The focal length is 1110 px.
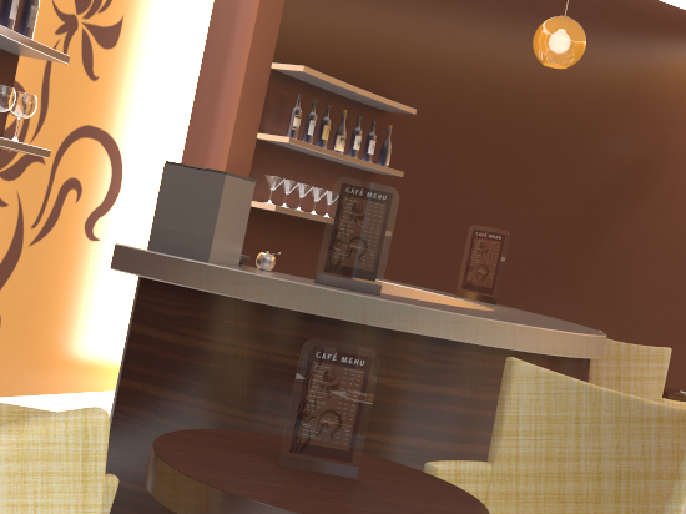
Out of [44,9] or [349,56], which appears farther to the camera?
[349,56]

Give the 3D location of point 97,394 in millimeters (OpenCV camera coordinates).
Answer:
(-1570, 882, 7046)

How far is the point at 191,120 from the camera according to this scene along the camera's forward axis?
7.98m

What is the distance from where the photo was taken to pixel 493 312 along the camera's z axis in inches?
193

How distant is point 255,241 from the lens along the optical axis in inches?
276

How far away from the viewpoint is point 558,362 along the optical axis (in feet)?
14.9

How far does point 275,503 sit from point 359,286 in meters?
1.82

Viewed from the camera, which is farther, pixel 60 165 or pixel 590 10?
pixel 590 10

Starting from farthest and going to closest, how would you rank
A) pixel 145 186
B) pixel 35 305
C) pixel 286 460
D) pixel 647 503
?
pixel 145 186
pixel 35 305
pixel 647 503
pixel 286 460

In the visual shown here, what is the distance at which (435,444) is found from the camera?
413cm

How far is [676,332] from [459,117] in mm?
3042

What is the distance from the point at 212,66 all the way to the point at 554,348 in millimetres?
4336

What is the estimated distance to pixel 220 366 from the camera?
3.98 m

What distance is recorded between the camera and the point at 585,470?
3502 millimetres

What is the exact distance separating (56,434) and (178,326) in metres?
2.78

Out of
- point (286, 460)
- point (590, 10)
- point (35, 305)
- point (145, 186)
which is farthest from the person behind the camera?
point (590, 10)

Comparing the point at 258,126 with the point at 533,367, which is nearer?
the point at 533,367

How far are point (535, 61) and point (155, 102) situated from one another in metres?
3.26

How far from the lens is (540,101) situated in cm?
887

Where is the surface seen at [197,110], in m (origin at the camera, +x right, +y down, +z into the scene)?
(-1.05, -1.06, 7.96)

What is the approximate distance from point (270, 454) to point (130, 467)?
1.27 metres

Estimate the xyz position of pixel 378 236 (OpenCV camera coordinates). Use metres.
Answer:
(0.13, -0.08, 4.20)

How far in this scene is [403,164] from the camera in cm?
805
